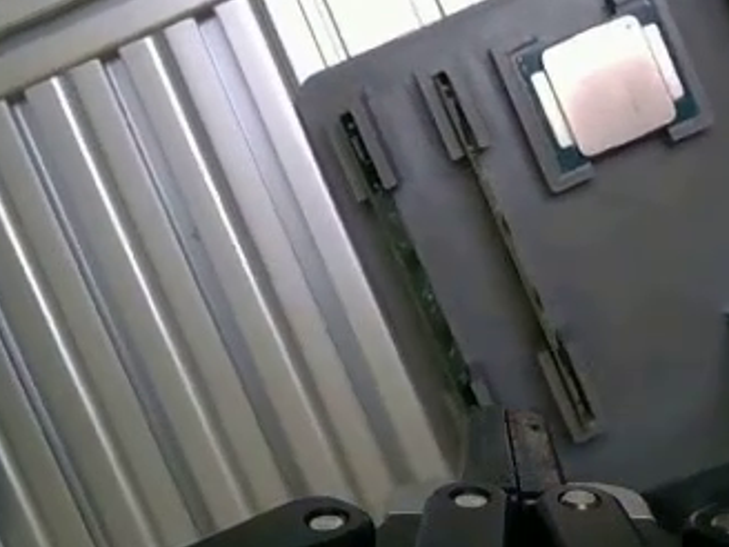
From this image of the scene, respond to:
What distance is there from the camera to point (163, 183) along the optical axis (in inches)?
13.66

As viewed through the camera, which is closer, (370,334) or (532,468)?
(532,468)

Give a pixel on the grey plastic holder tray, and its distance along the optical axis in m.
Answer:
[658, 283], 0.323 m

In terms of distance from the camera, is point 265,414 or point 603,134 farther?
point 265,414

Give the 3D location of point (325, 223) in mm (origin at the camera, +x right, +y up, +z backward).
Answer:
(-15, 20, -340)

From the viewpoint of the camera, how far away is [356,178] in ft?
1.005

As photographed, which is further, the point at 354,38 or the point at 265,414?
the point at 265,414

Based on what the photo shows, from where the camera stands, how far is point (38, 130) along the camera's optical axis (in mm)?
349

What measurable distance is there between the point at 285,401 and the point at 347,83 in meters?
0.126

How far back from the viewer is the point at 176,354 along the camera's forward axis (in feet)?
1.160

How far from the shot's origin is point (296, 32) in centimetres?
33.0

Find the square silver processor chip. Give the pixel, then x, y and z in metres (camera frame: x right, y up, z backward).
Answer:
[610, 90], at (0.087, 0.065, -0.301)

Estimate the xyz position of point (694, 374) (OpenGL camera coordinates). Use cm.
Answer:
(12.5, -3.8, -32.7)

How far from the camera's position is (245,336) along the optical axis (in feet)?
1.152

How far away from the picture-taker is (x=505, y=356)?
1.090 ft

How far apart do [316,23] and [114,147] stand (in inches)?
3.63

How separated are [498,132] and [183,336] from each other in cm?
14.6

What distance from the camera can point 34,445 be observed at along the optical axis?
0.364m

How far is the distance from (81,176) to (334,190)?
0.326 ft
